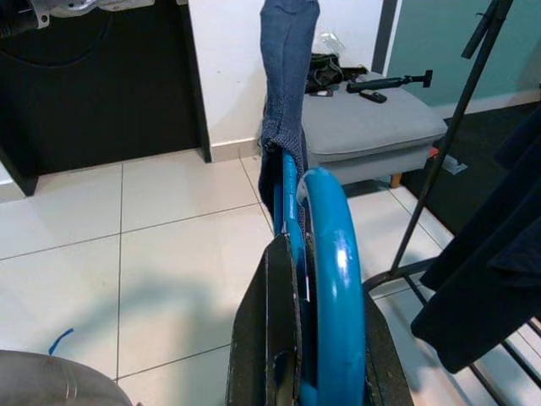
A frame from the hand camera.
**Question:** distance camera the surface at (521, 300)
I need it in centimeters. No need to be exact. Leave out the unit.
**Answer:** 50

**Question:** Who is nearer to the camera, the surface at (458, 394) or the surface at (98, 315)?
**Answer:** surface at (458, 394)

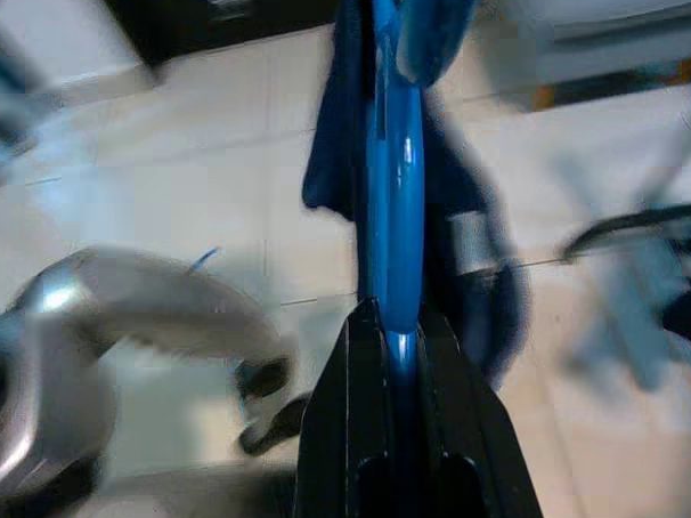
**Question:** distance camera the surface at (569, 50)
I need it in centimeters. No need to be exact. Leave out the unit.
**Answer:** 97

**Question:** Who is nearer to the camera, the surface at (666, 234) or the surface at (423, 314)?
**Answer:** surface at (423, 314)

